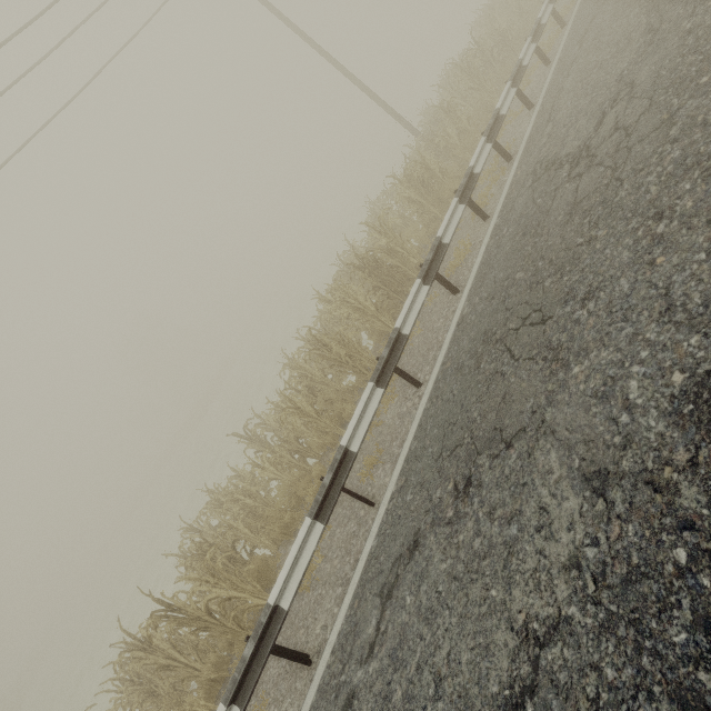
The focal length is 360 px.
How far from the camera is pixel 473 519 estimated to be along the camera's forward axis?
3.38 metres

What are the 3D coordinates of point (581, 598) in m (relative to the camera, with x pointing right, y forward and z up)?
(1.48, 2.32, -1.58)

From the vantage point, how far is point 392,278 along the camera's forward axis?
850cm

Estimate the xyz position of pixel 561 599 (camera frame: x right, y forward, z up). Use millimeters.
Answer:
(1397, 2410, -1653)

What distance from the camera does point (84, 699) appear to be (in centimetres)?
1719

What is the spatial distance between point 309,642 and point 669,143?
7.42m

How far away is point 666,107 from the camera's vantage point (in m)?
4.29

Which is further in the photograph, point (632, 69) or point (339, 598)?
point (632, 69)

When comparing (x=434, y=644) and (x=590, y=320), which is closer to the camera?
(x=434, y=644)

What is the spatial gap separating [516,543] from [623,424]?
1255 mm

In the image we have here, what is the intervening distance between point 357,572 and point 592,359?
12.0 feet

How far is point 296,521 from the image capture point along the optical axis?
272 inches

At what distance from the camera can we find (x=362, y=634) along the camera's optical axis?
3.79m

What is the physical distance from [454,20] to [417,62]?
10.1 metres

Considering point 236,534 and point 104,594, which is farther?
point 104,594

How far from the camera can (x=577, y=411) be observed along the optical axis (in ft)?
10.1

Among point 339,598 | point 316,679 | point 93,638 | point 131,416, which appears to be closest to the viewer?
point 316,679

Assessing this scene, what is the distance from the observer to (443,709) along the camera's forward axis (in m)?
2.66

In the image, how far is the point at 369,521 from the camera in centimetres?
505

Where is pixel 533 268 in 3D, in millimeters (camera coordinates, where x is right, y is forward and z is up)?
(2398, 4781, 1173)

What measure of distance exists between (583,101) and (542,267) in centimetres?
401

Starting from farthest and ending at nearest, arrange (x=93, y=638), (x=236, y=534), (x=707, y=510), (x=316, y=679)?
1. (x=93, y=638)
2. (x=236, y=534)
3. (x=316, y=679)
4. (x=707, y=510)
